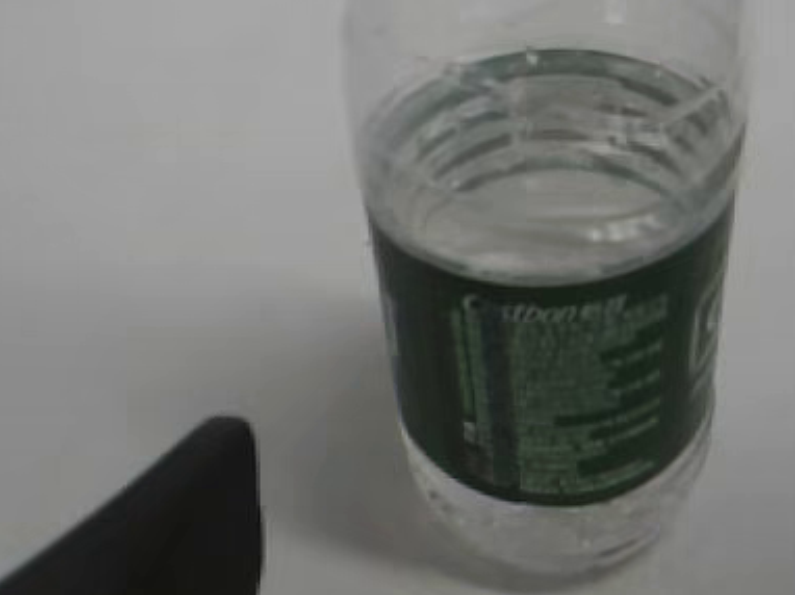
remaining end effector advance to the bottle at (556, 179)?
About 4.3 centimeters.
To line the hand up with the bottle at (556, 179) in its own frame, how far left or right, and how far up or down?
Right by 0.1 centimeters; up by 2.3 centimeters.
